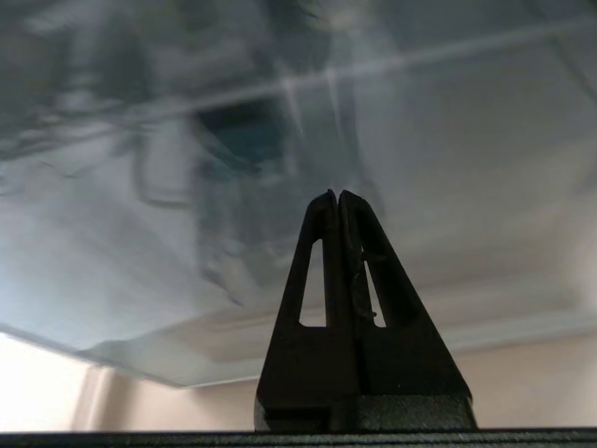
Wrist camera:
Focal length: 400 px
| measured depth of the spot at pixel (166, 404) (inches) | 14.2 |
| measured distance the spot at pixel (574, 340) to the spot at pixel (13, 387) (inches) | 20.2 |
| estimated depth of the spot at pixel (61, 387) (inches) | 15.2 |
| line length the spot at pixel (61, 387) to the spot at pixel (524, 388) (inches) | 16.2 |
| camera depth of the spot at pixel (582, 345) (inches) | 12.5 |
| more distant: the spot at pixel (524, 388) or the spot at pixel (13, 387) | spot at pixel (13, 387) |
